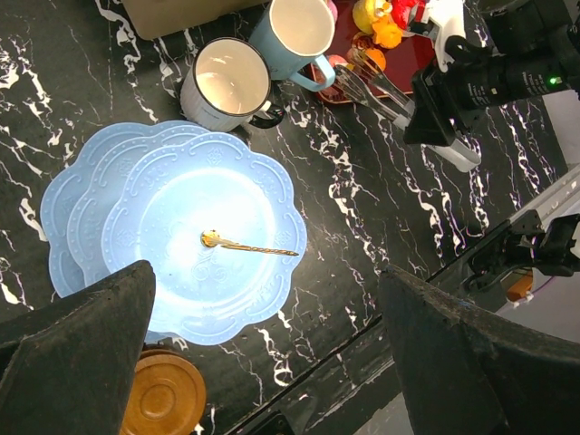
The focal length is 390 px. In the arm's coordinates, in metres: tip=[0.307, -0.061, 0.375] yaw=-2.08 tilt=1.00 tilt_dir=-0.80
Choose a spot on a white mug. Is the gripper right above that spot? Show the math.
White mug: at (226, 86)
Where the gripper would land: (182, 255)
Gap right in the picture ≈ 0.066 m
Gap up in the picture ≈ 0.179 m
Picture right, in the arm's axes = (cos(yaw), sin(yaw)) = (cos(-2.08), sin(-2.08)) = (-0.487, -0.873)
Picture up, in the arm's axes = (-sin(yaw), cos(yaw)) = (0.873, -0.487)
Move = gap right × picture right + gap up × picture up = 0.066 × (-0.487, -0.873) + 0.179 × (0.873, -0.487) = (0.124, -0.145) m
Target = tip + move = (0.307, -0.061) + (0.124, -0.145) = (0.431, -0.206) m
Length of the move = √(0.124² + (-0.145)²) = 0.191 m
Lined up (within 0.02 m)? 0.191 ≥ 0.02, so no
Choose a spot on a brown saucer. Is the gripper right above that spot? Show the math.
Brown saucer: at (167, 396)
Where the gripper would land: (182, 255)
Gap right in the picture ≈ 0.019 m, after correcting for the viewing angle (in raw pixels, the point is left of the landing spot)
Gap up in the picture ≈ -0.168 m
Picture right, in the arm's axes = (cos(yaw), sin(yaw)) = (cos(-2.08), sin(-2.08)) = (-0.487, -0.873)
Picture up, in the arm's axes = (-sin(yaw), cos(yaw)) = (0.873, -0.487)
Move = gap right × picture right + gap up × picture up = 0.019 × (-0.487, -0.873) + (-0.168) × (0.873, -0.487) = (-0.156, 0.065) m
Target = tip + move = (0.307, -0.061) + (-0.156, 0.065) = (0.151, 0.004) m
Length of the move = √((-0.156)² + 0.065²) = 0.169 m
Lined up (within 0.02 m)? 0.169 ≥ 0.02, so no
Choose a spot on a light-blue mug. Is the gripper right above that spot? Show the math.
Light-blue mug: at (293, 35)
Where the gripper would land: (182, 255)
Gap right in the picture ≈ 0.139 m
Gap up in the picture ≈ 0.244 m
Picture right, in the arm's axes = (cos(yaw), sin(yaw)) = (cos(-2.08), sin(-2.08)) = (-0.487, -0.873)
Picture up, in the arm's axes = (-sin(yaw), cos(yaw)) = (0.873, -0.487)
Move = gap right × picture right + gap up × picture up = 0.139 × (-0.487, -0.873) + 0.244 × (0.873, -0.487) = (0.145, -0.240) m
Target = tip + move = (0.307, -0.061) + (0.145, -0.240) = (0.452, -0.301) m
Length of the move = √(0.145² + (-0.240)²) = 0.280 m
Lined up (within 0.02 m)? 0.280 ≥ 0.02, so no
